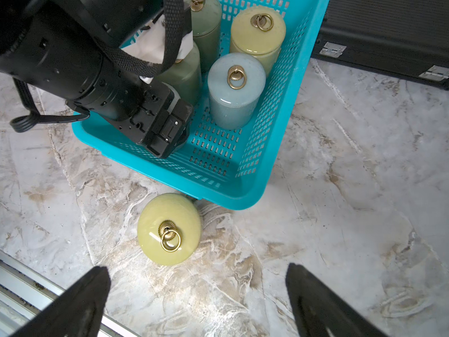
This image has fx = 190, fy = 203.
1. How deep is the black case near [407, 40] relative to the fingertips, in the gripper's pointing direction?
275 mm
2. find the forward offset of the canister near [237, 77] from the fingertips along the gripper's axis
213 mm
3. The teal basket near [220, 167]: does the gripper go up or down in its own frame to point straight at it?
down
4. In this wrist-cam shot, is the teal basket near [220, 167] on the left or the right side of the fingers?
right
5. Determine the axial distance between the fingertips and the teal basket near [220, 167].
230 mm
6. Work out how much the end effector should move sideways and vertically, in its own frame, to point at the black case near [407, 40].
right: 313 mm, then up: 121 mm
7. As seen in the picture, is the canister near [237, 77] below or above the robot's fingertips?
above
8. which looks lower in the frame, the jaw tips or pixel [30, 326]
pixel [30, 326]
